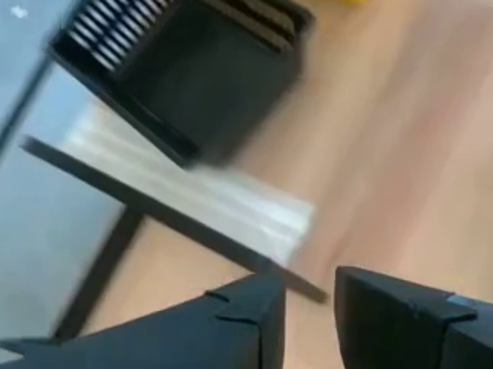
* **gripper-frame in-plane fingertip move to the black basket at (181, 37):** 7.0 centimetres to the left; 5.1 centimetres up
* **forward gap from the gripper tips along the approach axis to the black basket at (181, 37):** 28.9 centimetres
